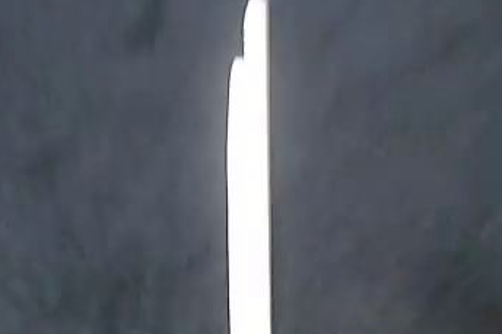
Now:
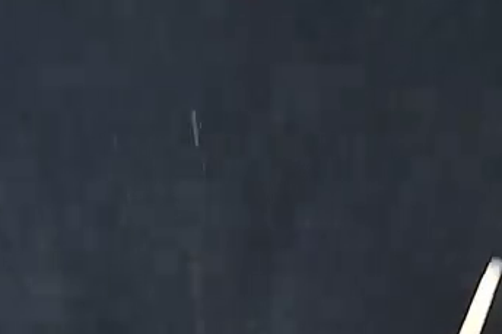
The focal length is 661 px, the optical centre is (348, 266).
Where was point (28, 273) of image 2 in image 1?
out of view
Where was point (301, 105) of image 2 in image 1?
out of view
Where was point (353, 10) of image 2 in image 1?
out of view
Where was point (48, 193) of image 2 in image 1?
out of view
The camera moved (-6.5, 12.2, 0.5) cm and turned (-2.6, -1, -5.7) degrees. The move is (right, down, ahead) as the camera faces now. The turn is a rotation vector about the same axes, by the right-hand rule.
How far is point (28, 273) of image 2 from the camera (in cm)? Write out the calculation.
Match in image 1: out of view, so can't triangulate
Depth ≈ 19.1 cm
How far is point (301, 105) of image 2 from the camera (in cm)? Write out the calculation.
Match in image 1: out of view, so can't triangulate
Depth ≈ 19.2 cm
